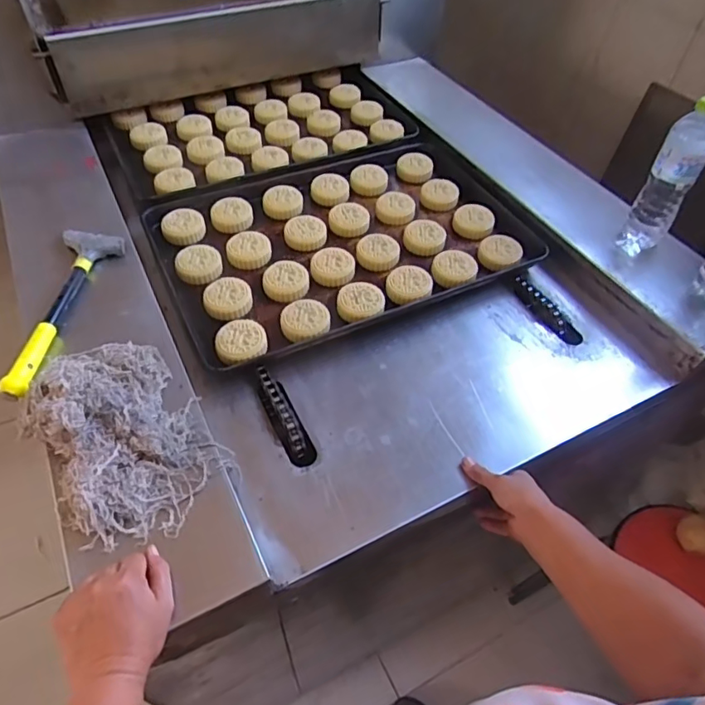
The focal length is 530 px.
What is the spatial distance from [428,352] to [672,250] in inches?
17.16

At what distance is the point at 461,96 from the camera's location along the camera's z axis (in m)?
1.16

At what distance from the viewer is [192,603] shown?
0.51 metres

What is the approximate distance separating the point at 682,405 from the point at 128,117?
4.390ft

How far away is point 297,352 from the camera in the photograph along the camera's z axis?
2.543ft

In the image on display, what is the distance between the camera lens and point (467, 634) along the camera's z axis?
140.0cm

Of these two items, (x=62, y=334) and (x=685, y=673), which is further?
(x=62, y=334)

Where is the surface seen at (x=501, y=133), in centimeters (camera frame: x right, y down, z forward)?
(30.1, -44.3, 107.0)

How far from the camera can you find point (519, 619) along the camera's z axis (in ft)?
4.46

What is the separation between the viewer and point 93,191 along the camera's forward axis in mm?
933

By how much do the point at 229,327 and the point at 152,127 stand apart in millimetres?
572

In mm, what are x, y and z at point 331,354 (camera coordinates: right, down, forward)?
(-31, 3, 782)

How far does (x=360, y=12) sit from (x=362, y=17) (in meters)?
0.01

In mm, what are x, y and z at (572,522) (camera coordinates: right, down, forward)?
(222, 172, 534)

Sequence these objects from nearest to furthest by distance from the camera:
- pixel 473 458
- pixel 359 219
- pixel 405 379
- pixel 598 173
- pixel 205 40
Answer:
pixel 473 458 < pixel 405 379 < pixel 359 219 < pixel 205 40 < pixel 598 173

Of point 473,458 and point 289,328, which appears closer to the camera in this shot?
point 473,458

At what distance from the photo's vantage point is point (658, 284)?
2.639ft

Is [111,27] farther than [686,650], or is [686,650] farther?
[111,27]

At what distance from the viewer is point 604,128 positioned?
1.48 meters

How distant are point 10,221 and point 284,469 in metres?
0.62

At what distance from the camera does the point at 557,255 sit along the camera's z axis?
0.90m

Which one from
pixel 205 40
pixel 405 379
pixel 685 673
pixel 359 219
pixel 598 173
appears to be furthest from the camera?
pixel 598 173

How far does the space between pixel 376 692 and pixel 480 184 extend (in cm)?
115.3
